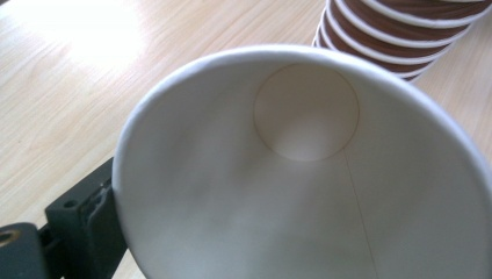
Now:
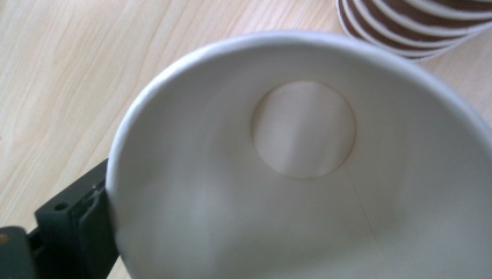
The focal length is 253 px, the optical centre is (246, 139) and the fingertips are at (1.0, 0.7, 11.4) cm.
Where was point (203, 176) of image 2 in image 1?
[207, 168]
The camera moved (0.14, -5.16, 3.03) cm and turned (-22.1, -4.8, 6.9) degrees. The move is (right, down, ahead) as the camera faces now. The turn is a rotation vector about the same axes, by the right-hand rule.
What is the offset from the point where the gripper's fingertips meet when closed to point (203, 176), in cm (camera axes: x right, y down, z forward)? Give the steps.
Match in image 1: (207, 168)
Lens distortion: small
Without the rotation = (207, 168) rotated by (22.1, 4.8, -6.9) degrees = (226, 72)
Shift in y = 72 − 176 = -104 px
Pixels from centre = 72 − 139 = -67 px
Depth = (focal length × move down − pixels from centre × move ahead) ÷ shift = (253 × (-5.16) − (-67) × 3.03) ÷ (-104) = (-1305.48 − (-203.01)) ÷ (-104) = -1102.47 ÷ (-104) = 10.6 cm
Right of the camera = (x − centre x) × depth ÷ focal length = (203 − 246) × 10.6 ÷ 253 = -1.8 cm
Down from the camera = (y − centre y) × depth ÷ focal length = (176 − 139) × 10.6 ÷ 253 = 1.6 cm
From the fingertips = (right, down, depth) − fingertips = (-1.8, 1.6, 10.6) − (1.0, 0.7, 11.4) = (-2.8, 0.9, -0.8) cm
Would the fingertips close on that exact spot? maybe
